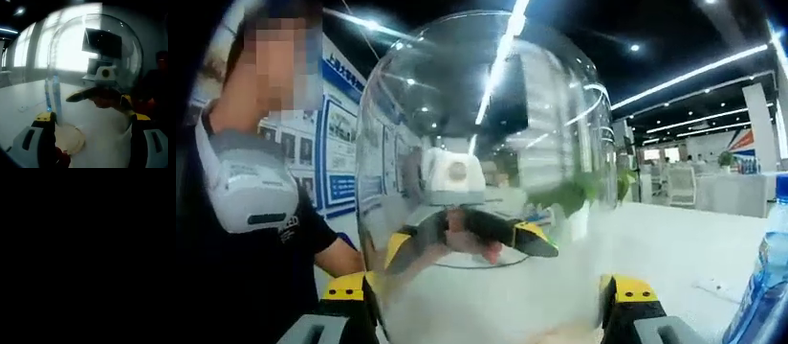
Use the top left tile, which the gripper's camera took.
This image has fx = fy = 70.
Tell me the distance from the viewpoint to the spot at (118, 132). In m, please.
~0.234 m
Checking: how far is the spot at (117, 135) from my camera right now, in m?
~0.216 m
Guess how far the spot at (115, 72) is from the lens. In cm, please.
~23.7 cm
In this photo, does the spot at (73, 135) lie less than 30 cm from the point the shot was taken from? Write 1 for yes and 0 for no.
1
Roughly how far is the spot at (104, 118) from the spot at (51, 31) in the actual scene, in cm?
~223.1 cm
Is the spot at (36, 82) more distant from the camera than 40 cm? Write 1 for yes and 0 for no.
1
